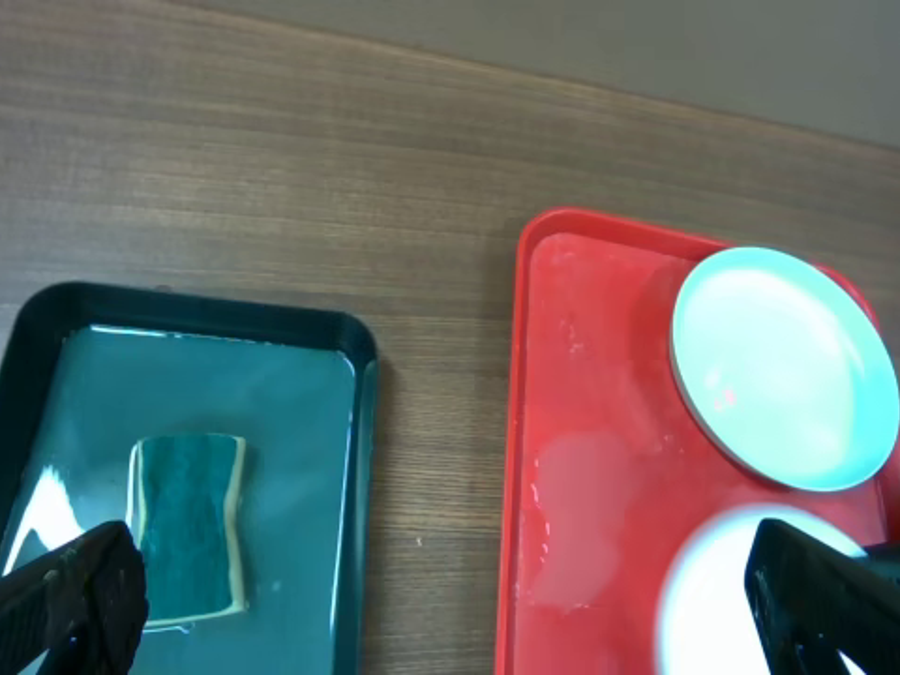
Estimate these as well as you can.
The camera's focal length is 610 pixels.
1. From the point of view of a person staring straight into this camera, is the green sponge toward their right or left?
Right
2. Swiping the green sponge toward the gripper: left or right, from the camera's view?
Right
